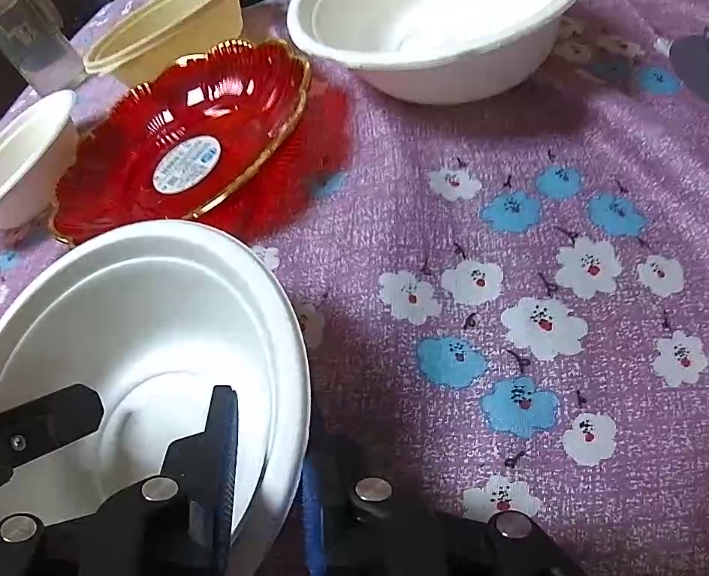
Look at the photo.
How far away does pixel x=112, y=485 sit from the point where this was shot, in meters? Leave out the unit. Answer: 0.139
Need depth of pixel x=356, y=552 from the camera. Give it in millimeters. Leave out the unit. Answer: 69
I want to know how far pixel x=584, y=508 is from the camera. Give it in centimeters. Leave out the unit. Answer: 10.8
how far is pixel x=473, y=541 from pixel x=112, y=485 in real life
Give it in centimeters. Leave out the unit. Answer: 12.9
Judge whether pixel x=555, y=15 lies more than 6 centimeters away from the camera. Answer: Yes
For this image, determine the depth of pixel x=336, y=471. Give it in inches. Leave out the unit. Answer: 3.4
